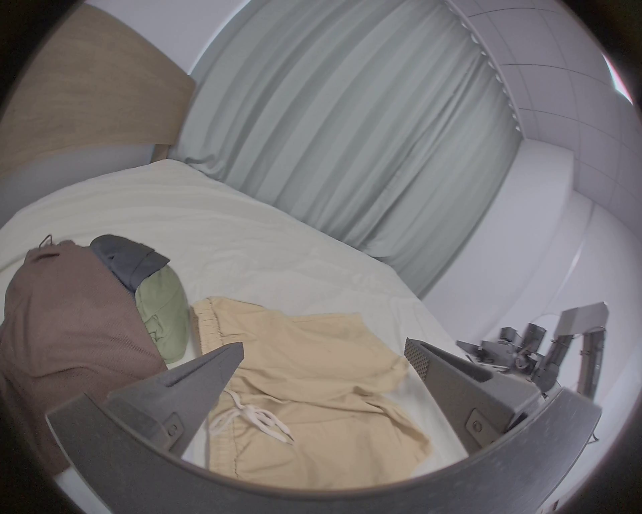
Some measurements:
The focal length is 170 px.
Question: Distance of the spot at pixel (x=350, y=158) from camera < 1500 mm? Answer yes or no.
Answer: Yes.

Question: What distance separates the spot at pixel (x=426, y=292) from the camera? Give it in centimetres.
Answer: 192 cm.

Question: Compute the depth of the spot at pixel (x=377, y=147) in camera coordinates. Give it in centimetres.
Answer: 104 cm.

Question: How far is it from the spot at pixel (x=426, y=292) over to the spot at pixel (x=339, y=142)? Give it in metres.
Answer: 1.91 m.

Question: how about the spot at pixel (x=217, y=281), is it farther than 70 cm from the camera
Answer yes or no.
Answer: No.

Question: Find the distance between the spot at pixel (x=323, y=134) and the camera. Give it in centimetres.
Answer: 93 cm.

